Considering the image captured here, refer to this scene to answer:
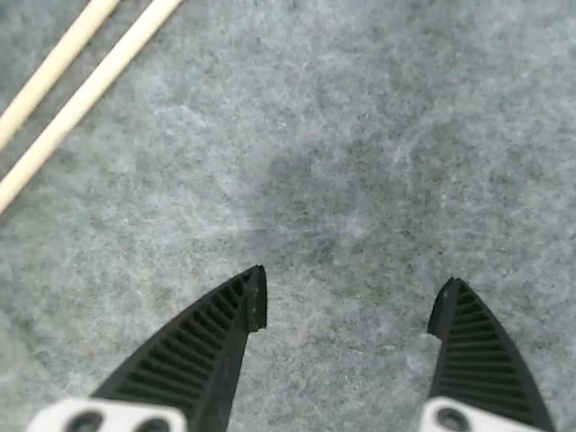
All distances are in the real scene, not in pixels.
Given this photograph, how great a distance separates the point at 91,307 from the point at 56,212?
34 mm

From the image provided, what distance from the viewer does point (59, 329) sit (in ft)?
0.462

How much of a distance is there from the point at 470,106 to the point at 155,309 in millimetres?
122

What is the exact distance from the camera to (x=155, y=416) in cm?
7.3

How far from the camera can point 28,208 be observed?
137mm

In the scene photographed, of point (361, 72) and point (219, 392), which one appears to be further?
point (361, 72)

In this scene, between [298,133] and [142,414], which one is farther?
[298,133]

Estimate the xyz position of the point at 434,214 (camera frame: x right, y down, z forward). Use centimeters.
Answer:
(4.4, -0.1, 13.1)

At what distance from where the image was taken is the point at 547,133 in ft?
0.417

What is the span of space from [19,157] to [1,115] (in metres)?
0.015

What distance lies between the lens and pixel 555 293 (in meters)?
0.132

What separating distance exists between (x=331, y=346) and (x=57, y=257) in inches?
3.85

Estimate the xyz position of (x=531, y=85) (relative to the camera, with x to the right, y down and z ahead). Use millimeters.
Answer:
(72, -40, 126)

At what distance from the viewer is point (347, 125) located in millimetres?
129

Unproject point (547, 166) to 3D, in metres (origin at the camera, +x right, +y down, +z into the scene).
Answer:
(0.079, -0.016, 0.128)

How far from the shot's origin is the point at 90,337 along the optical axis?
0.141 meters

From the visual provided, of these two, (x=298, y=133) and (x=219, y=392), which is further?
(x=298, y=133)

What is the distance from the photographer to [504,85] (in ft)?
0.413

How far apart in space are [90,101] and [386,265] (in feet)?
0.362

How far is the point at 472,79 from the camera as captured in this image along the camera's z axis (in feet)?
0.414
